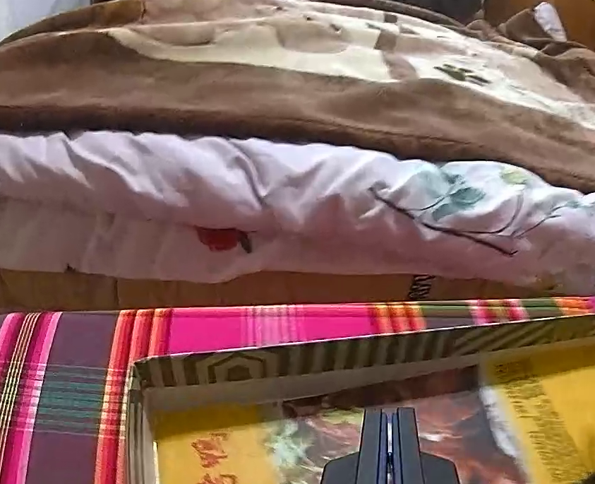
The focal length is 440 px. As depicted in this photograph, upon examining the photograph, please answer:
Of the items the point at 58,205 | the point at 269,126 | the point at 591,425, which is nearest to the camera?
the point at 591,425

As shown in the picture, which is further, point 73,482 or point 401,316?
point 401,316

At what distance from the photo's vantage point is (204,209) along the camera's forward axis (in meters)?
0.462

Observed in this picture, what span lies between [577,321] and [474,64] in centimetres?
101.9

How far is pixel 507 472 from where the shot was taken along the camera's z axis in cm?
16.4

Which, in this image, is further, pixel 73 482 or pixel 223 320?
pixel 223 320

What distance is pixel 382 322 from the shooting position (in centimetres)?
23.9

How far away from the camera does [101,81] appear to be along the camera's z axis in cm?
53.9

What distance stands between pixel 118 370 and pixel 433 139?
489mm

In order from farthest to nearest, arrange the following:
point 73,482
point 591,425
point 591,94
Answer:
point 591,94 > point 591,425 > point 73,482

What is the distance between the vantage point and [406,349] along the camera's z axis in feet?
0.638

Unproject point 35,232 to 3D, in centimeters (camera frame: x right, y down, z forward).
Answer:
(-31.8, -2.4, 45.5)

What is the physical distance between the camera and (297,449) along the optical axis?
0.173 metres

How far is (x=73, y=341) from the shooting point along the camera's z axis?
20.9 cm

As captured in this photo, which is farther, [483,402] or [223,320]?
[223,320]

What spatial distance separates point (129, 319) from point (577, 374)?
0.265m

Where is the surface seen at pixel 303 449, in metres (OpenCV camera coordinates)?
(0.000, 0.089, 0.173)

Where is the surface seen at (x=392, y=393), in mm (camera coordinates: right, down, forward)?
(45, 74, 198)

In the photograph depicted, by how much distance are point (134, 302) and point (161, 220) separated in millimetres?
129

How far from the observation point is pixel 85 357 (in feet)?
0.664

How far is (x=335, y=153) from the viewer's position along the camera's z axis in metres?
0.486

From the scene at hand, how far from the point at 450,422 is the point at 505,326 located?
0.058 metres

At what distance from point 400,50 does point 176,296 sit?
0.837 m
